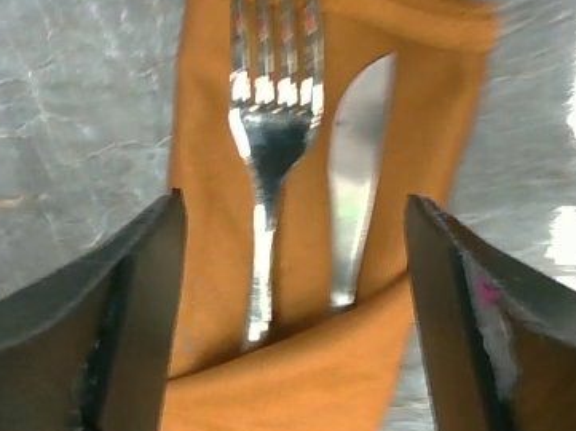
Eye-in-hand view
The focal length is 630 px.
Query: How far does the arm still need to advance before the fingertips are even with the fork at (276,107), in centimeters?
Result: around 3.7 cm
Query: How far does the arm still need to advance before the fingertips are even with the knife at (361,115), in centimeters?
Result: around 3.5 cm
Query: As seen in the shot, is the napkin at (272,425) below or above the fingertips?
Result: below
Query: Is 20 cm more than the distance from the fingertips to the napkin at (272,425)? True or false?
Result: true
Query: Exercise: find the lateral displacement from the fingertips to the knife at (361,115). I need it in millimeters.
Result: right by 18 mm
